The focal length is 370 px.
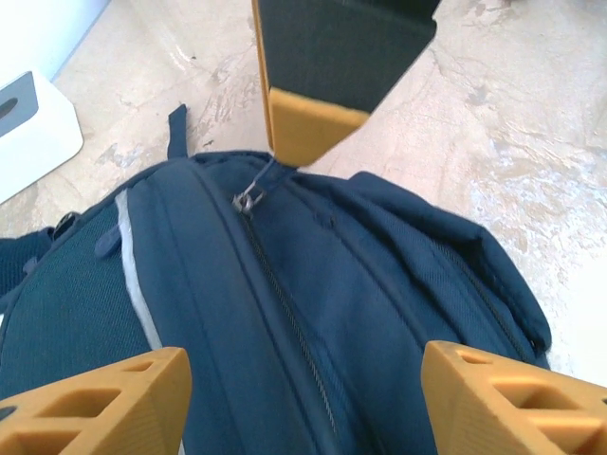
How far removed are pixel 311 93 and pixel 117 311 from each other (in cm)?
14.3

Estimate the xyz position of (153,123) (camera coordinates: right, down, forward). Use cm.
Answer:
(-16.9, -11.7, 42.5)

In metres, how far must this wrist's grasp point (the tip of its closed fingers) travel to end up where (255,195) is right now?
0.093

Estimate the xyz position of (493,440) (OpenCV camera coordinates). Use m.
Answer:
(0.032, 0.036, 0.060)

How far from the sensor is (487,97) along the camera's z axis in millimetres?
305

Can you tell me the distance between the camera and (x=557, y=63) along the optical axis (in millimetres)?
301

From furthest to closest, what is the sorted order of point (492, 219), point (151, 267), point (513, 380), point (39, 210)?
point (39, 210)
point (492, 219)
point (151, 267)
point (513, 380)

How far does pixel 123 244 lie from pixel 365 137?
0.216 metres

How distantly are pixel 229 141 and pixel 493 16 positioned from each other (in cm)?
28.2

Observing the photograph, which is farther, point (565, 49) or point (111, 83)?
point (111, 83)

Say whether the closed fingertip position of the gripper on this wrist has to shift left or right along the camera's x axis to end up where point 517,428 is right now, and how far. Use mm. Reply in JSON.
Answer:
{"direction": "right", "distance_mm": 32}

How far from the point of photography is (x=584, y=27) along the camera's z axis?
311 millimetres

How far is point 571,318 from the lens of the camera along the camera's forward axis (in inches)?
8.31

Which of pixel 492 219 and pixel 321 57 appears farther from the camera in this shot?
pixel 492 219

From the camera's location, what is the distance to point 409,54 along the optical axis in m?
0.119

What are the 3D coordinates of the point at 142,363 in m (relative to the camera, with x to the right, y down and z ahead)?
(-0.035, 0.031, 0.082)

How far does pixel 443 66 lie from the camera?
336mm

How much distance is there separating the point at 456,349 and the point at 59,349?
193 mm

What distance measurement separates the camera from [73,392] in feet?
0.232

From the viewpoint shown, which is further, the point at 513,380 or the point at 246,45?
the point at 246,45

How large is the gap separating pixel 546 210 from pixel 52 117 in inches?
19.01

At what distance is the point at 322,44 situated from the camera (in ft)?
0.375

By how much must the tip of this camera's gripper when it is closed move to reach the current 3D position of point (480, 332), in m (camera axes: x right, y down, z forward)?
(0.074, 0.010, 0.059)

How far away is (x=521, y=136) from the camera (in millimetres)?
278

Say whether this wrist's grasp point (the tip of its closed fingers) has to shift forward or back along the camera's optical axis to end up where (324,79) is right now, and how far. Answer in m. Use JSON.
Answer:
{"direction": "forward", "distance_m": 0.026}

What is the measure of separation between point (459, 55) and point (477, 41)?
0.023 meters

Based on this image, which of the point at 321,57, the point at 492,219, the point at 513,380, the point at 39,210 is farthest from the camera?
the point at 39,210
